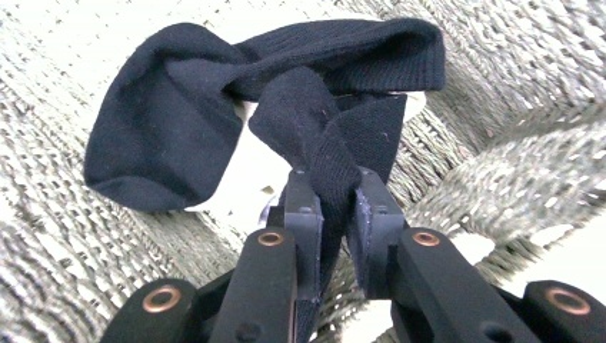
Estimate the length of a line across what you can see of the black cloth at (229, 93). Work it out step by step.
Actual size ≈ 13.3 cm
Edges: (133, 53), (392, 163)
Apparent size = sqrt((392 - 133)^2 + (163 - 53)^2) = 281 px
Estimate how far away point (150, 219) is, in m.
0.223
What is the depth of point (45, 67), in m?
0.217
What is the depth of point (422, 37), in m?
0.133
